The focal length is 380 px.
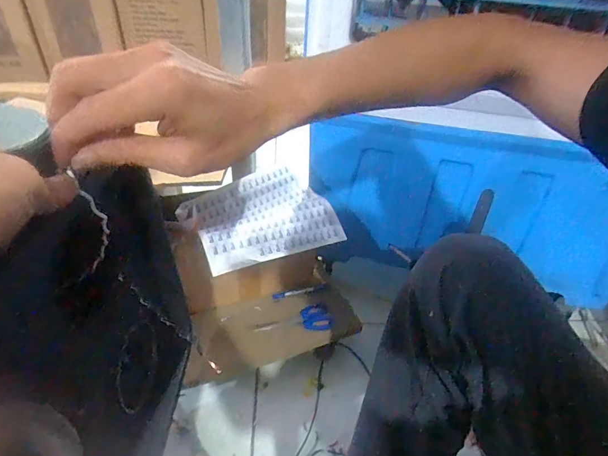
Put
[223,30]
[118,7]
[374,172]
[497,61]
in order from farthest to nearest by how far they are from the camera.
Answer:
[118,7] → [223,30] → [374,172] → [497,61]

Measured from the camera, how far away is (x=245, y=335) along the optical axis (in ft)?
2.36

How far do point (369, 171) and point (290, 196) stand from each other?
0.571ft

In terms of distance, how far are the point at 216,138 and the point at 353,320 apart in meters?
0.62

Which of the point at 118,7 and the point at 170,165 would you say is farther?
the point at 118,7

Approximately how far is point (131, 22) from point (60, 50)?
449mm

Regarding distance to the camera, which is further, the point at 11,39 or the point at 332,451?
the point at 11,39

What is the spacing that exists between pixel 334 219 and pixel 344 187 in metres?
0.08

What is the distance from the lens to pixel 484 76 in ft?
1.05

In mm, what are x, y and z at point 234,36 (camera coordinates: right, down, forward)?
(-149, -414, 815)

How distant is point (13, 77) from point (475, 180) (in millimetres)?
2403

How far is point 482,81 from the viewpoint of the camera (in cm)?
32.4

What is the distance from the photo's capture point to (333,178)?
0.76 m

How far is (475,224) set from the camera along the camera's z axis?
29.43 inches

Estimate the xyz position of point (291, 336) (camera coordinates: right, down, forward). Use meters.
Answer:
(-0.024, 0.211, 0.733)

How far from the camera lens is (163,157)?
21.9 cm

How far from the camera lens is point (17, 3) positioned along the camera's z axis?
71.65 inches

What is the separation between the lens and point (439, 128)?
640 mm

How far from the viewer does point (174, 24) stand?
1812 millimetres

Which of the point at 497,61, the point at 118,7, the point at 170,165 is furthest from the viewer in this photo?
the point at 118,7

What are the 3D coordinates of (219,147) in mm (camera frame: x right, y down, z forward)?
(-51, -49, 229)

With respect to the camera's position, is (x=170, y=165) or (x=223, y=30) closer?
(x=170, y=165)

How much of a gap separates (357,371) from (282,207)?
1.190ft
